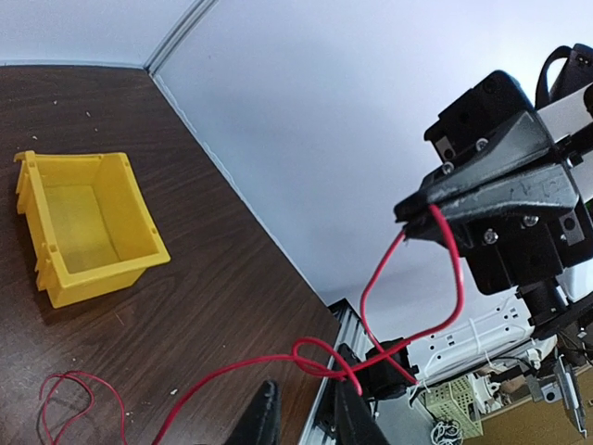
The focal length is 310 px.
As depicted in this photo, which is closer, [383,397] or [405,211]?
[405,211]

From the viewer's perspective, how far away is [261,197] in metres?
0.656

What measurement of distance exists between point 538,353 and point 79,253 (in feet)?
2.969

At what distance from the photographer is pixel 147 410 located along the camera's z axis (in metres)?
0.250

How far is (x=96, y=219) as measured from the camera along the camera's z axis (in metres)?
0.319

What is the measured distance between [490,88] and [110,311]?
0.367 m

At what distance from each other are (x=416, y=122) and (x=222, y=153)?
0.402 metres

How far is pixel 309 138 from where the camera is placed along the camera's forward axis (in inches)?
23.07

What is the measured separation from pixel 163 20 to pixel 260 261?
543 mm

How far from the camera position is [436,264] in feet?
1.980

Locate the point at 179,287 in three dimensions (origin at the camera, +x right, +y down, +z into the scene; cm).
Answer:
(-16.1, 7.2, 37.5)

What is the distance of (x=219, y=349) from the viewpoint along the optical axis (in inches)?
14.51

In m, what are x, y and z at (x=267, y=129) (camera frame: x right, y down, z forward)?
(-0.075, -0.206, 0.602)

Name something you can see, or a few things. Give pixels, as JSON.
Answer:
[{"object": "thin red cable", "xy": [380, 269]}]

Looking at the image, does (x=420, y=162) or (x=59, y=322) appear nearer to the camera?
(x=59, y=322)

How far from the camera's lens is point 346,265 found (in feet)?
2.157

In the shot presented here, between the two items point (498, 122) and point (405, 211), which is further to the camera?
point (498, 122)

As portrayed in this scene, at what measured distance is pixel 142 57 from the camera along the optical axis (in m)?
0.562
